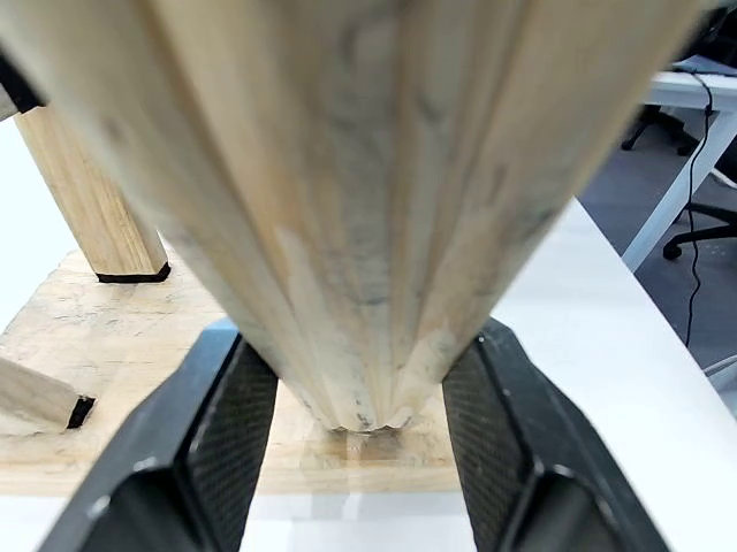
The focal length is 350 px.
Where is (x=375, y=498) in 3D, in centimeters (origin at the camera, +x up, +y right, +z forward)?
(-8.5, 0.3, 14.5)

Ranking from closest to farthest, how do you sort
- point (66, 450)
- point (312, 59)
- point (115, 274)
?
1. point (312, 59)
2. point (66, 450)
3. point (115, 274)

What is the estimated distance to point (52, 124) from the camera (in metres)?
0.154

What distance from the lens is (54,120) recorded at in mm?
153

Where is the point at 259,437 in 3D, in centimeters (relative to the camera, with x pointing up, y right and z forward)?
(-3.1, -2.3, 7.5)

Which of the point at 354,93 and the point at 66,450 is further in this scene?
the point at 66,450

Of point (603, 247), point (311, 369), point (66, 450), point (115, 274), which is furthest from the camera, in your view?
point (603, 247)

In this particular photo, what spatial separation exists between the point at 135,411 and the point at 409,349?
0.048 meters

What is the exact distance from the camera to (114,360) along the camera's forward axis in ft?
0.566

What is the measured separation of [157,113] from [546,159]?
41mm

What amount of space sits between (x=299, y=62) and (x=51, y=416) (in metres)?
0.189

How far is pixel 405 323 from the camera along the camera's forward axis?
6.1 cm

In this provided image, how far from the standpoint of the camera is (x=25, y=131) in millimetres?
157

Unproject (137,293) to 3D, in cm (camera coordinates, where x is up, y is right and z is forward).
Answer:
(0.0, -13.4, 20.4)

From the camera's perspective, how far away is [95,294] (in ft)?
0.671

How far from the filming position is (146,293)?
204 millimetres

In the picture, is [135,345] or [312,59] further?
[135,345]

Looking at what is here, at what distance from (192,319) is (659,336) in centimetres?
28.7

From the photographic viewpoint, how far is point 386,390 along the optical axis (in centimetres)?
8.3

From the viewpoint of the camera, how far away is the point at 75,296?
0.204m

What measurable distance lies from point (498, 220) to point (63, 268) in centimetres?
28.4

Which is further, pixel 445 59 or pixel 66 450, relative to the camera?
pixel 66 450
